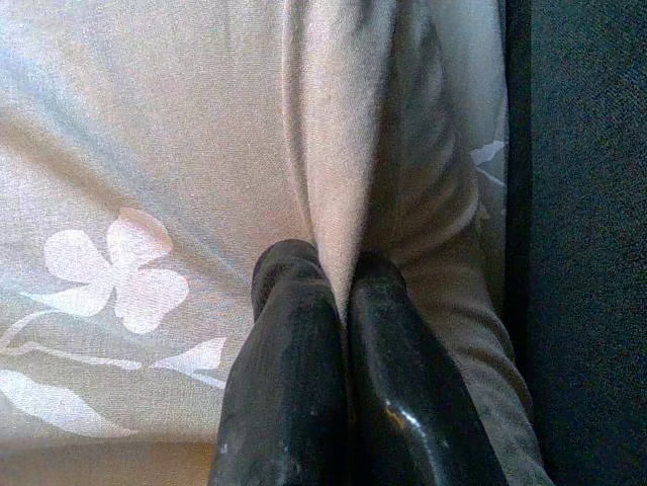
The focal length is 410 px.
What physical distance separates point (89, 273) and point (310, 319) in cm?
8.2

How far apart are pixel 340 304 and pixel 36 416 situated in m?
0.099

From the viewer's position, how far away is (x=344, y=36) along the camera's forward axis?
3.55 inches

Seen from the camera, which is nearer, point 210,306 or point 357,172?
point 357,172

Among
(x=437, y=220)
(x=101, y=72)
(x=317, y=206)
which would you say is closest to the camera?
(x=317, y=206)

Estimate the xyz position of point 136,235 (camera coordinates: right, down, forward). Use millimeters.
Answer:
(-51, -1, 112)

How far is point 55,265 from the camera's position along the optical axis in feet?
0.373

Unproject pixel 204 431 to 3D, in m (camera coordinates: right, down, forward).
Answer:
(-0.031, 0.052, 0.108)

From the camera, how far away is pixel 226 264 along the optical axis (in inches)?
4.33

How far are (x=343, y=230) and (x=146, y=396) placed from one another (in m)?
0.075

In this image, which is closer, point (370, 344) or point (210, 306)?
point (370, 344)

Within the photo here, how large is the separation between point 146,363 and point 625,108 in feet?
0.607

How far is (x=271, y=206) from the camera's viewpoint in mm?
106

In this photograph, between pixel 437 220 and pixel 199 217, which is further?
pixel 437 220

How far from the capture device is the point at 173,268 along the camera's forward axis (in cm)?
11.2

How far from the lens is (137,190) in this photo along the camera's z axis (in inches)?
4.33

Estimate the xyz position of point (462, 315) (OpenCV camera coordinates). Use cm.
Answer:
(5.3, 2.9, 15.0)

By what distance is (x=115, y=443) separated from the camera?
4.34 inches

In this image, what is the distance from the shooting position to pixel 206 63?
10.5cm

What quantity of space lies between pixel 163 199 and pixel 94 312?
0.039 meters

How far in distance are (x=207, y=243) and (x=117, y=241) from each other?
0.026 metres

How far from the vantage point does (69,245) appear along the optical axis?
0.113 m

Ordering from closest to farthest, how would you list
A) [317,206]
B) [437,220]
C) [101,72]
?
[317,206] → [101,72] → [437,220]
